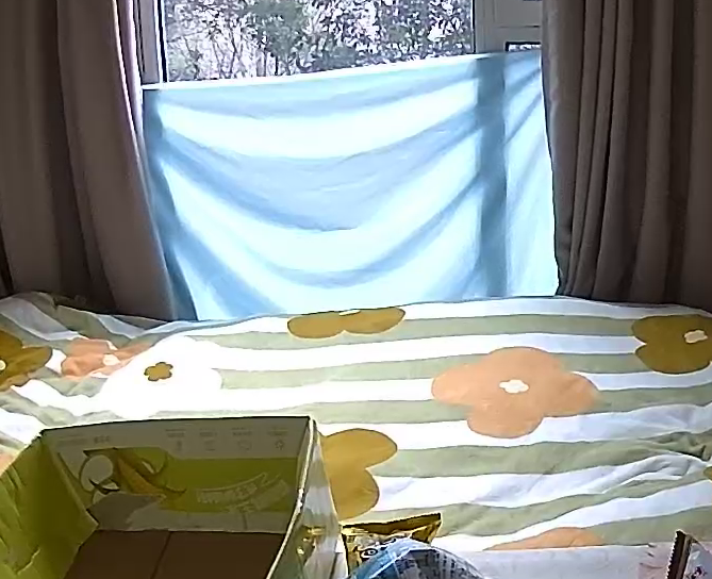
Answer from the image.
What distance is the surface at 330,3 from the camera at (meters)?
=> 1.62 m
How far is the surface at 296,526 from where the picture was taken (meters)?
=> 0.42 m
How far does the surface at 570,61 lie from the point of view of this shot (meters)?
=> 1.36 m
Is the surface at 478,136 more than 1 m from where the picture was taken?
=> yep
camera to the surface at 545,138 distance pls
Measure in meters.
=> 1.61 m
